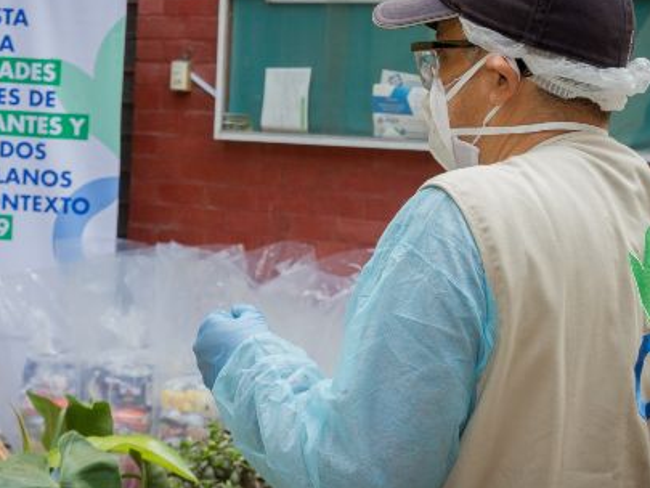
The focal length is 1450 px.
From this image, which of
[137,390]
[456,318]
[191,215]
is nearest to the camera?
[456,318]

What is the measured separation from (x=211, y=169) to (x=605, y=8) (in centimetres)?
493

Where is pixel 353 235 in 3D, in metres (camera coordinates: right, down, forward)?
(0.13, -0.04, 6.53)

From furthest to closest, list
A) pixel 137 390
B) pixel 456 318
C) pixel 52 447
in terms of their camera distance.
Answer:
pixel 137 390 > pixel 52 447 > pixel 456 318

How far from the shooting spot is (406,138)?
6346 millimetres

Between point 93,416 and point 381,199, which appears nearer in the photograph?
point 93,416

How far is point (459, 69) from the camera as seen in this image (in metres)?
1.97

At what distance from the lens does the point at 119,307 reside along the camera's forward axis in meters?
5.72

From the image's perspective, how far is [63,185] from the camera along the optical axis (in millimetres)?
6316

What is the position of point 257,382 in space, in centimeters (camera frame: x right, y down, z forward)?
(-9, 18, 189)

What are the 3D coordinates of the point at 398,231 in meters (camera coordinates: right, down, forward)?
(0.09, -0.01, 1.78)

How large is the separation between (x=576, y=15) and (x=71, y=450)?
4.84 ft

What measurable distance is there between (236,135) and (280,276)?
1.10 metres

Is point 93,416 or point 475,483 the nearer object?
point 475,483

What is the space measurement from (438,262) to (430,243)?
3cm

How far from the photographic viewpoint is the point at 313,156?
656 centimetres

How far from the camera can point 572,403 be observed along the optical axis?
1.79 metres

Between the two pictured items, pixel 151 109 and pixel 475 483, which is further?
pixel 151 109

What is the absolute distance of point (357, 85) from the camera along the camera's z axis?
6.45 metres

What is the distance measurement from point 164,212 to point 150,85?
60cm

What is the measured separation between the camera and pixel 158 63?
268 inches

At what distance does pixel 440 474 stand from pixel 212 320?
0.44 metres

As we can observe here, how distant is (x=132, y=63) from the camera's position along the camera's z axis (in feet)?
23.5
